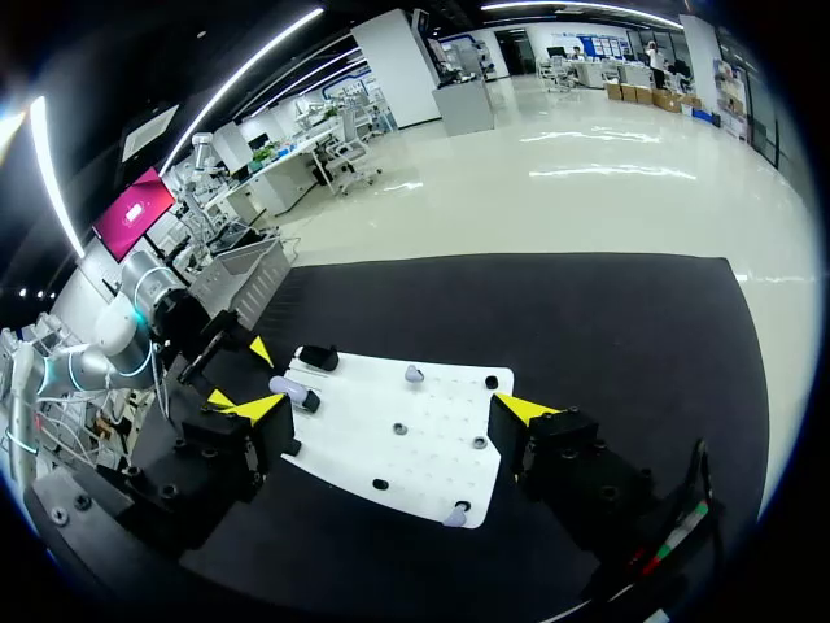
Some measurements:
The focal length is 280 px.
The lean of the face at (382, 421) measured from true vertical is 90 deg.
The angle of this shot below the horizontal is 47 deg.
